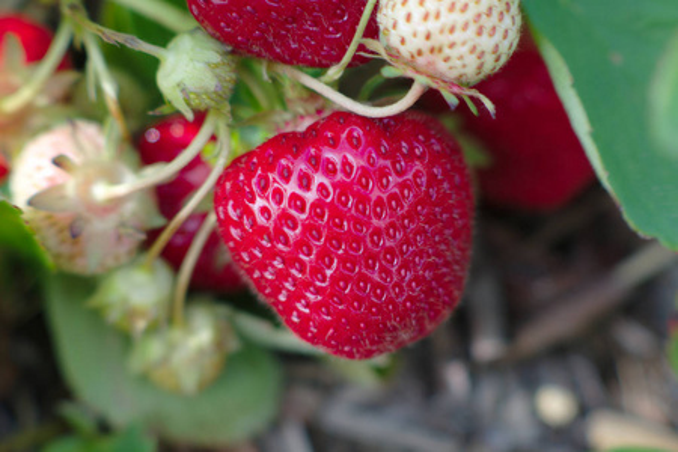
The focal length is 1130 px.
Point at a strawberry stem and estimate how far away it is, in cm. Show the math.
Pixel: (196, 196)
Edge pixels: (149, 264), (229, 131)
Size in pixels = sqrt((229 - 149)^2 + (264 - 131)^2) = 155 px
True size: about 2.2 cm
Distance = focal length * true size / size in pixels = 1130 * 2.2 / 155 = 16.0 cm
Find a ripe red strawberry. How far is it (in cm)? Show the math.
Pixel: (353, 228)
Edge pixels: (217, 195), (467, 258)
Size in pixels = sqrt((467 - 217)^2 + (258 - 195)^2) = 258 px
True size: about 3.6 cm
Distance = focal length * true size / size in pixels = 1130 * 3.6 / 258 = 15.8 cm
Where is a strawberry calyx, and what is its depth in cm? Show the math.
Pixel: (427, 79)
Edge pixels: (363, 44), (494, 110)
Size in pixels = sqrt((494 - 363)^2 + (110 - 44)^2) = 147 px
True size: about 1.9 cm
Distance = focal length * true size / size in pixels = 1130 * 1.9 / 147 = 14.6 cm
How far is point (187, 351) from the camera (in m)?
0.191
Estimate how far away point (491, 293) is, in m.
0.241
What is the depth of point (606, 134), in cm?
15.9
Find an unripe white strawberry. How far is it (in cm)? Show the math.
Pixel: (76, 201)
Edge pixels: (38, 136), (121, 264)
Size in pixels = sqrt((121 - 38)^2 + (264 - 136)^2) = 153 px
True size: about 2.3 cm
Distance = focal length * true size / size in pixels = 1130 * 2.3 / 153 = 17.0 cm
